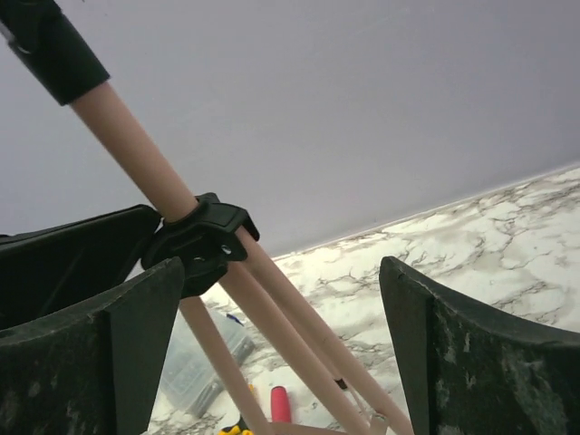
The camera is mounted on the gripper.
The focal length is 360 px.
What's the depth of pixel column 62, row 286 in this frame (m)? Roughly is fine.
0.17 m.
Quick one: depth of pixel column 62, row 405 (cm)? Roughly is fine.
7 cm.
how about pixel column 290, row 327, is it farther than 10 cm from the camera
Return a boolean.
True
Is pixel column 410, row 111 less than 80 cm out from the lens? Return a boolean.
True
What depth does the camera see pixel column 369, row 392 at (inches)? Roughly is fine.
8 in.
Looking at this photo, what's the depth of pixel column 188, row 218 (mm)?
171 mm.
